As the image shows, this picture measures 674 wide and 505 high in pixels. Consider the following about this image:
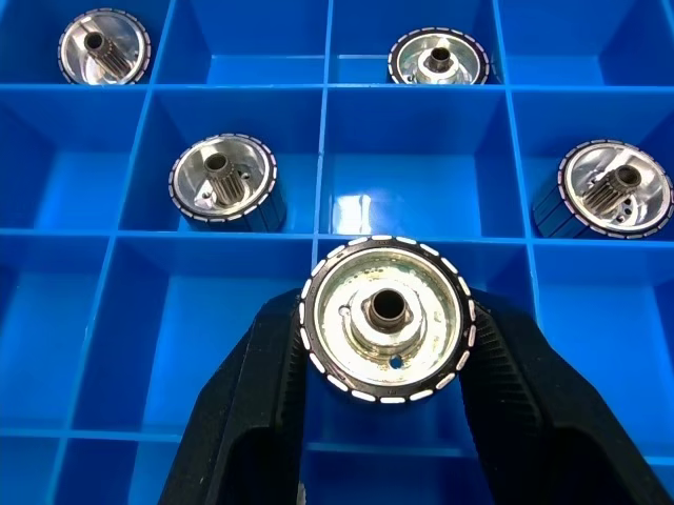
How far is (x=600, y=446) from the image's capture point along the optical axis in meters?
0.06

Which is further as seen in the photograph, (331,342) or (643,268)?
(643,268)

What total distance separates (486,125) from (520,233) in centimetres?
4.7

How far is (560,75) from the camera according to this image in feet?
0.55

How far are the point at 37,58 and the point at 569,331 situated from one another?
0.21 m

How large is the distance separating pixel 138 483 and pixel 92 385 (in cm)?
3.7

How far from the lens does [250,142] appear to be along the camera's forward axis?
5.30 inches

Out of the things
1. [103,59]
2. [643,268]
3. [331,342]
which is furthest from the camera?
[103,59]

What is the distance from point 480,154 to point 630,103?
0.05m

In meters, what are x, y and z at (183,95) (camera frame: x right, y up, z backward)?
(-0.048, 0.051, -0.135)

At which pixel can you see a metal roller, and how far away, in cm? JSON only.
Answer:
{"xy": [384, 312], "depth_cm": 8.6}

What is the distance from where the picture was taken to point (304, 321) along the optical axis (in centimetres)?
8.3

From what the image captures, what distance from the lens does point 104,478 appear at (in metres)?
0.11

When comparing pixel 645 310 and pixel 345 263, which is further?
pixel 645 310

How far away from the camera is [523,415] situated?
0.211 ft

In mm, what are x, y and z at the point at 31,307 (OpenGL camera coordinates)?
(-102, -19, -140)

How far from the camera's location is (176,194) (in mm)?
129

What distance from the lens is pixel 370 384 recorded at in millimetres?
79

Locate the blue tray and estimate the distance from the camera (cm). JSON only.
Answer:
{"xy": [324, 158], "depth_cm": 13.6}
